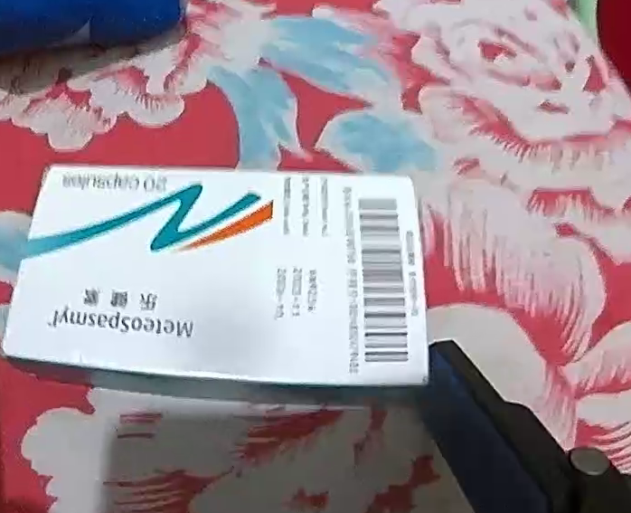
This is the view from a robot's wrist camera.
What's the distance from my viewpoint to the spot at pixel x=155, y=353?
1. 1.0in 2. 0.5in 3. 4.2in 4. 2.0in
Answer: 3
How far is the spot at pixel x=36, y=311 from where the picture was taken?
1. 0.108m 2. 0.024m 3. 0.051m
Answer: 1
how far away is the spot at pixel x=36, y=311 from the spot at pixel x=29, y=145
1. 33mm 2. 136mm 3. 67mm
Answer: 3
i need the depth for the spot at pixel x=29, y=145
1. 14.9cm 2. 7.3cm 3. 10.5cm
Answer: 1
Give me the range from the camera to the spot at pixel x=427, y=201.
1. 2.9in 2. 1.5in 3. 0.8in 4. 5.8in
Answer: 4
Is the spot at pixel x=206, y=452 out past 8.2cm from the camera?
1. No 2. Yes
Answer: 2
